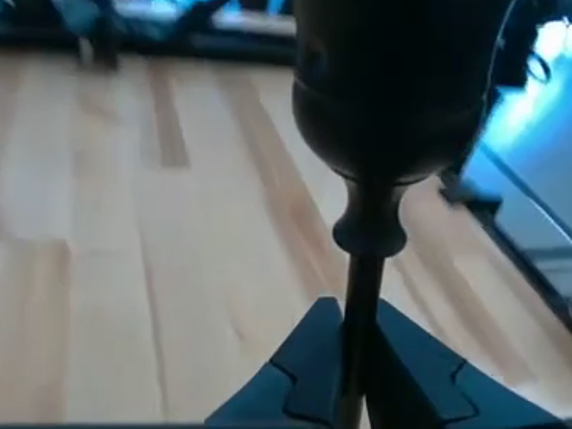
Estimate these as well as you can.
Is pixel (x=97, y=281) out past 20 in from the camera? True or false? False.
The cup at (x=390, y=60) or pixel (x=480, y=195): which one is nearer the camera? The cup at (x=390, y=60).
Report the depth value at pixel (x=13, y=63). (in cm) 49.2 cm.
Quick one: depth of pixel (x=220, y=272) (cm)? 32.5 cm.
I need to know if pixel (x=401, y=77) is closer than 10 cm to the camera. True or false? True.
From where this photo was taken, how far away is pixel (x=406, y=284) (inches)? 13.7 in.
